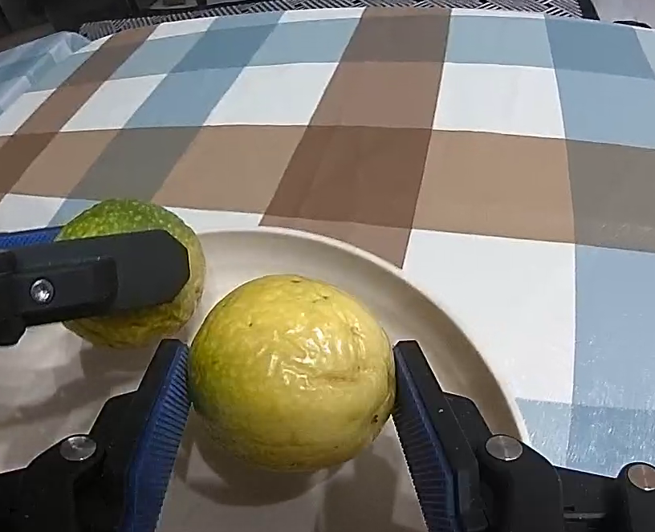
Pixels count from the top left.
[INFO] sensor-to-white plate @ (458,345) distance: 0.13 metres.
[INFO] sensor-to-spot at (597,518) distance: 0.07 metres.
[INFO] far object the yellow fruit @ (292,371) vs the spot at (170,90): The spot at (170,90).
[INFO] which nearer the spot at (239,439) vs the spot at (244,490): The spot at (239,439).
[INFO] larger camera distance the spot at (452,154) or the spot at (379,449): The spot at (452,154).
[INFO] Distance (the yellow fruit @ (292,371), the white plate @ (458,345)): 0.05 metres.
